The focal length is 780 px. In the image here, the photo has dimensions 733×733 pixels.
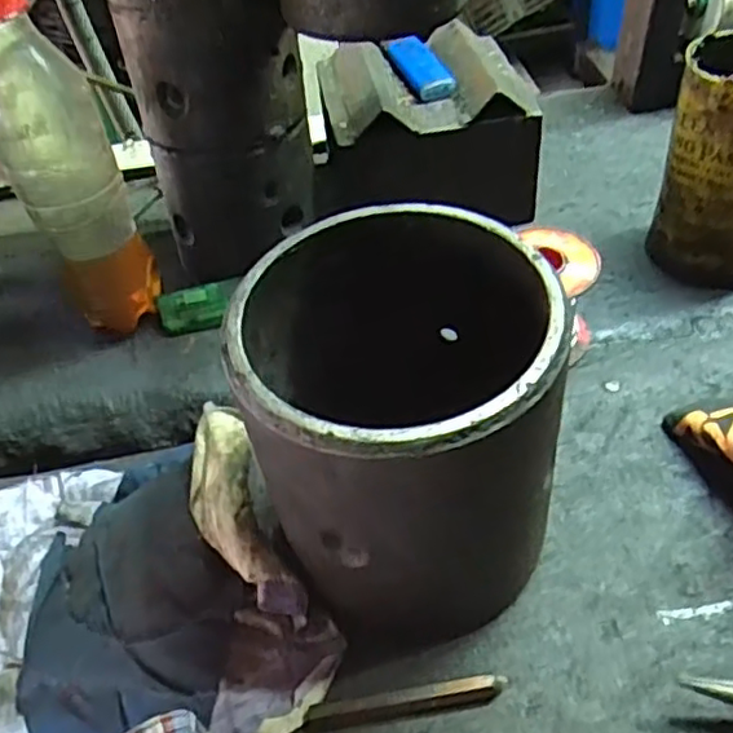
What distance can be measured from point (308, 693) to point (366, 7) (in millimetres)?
282

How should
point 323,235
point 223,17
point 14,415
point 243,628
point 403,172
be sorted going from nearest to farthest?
point 323,235
point 243,628
point 223,17
point 14,415
point 403,172

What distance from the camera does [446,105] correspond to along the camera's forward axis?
461 millimetres

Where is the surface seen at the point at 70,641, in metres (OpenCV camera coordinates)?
(-0.118, 0.110, 0.311)

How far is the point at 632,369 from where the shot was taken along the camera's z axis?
0.392 m

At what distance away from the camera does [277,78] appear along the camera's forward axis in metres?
0.396

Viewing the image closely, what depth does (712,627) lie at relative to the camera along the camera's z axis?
0.976 feet

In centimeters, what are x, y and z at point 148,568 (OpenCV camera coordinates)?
(-8.8, 8.1, 31.4)

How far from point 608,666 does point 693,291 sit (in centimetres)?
22.6

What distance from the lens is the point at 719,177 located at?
39.1 centimetres

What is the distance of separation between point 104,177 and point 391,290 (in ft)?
0.590

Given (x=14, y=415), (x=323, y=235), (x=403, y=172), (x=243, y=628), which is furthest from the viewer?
(x=403, y=172)

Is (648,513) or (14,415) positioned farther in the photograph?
(14,415)

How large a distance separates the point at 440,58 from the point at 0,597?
1.270 ft

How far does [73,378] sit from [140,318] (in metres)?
0.050

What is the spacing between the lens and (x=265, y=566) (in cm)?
29.9

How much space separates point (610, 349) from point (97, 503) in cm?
26.6

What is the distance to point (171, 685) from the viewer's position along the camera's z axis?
11.68 inches

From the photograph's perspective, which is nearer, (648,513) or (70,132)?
(648,513)

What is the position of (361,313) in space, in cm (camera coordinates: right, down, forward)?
(-0.2, -2.1, 31.0)

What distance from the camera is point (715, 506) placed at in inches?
13.14

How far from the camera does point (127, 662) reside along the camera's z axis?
0.994 feet

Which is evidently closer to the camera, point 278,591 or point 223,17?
point 278,591
